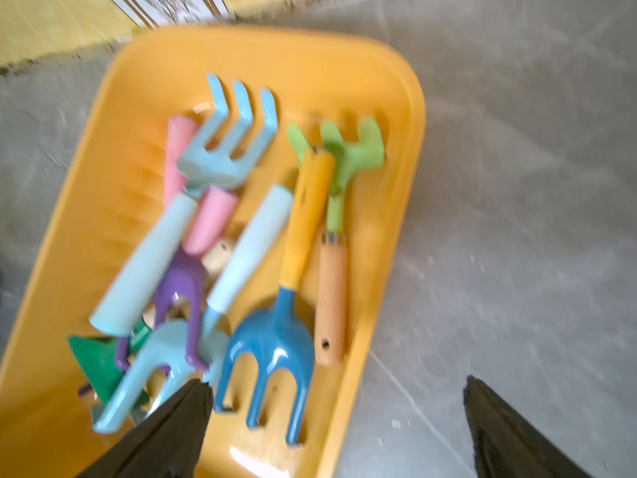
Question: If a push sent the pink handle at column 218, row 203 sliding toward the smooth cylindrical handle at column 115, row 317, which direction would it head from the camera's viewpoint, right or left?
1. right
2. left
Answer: 2.

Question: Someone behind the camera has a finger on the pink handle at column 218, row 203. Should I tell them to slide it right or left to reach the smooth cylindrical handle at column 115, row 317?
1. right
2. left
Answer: 2.

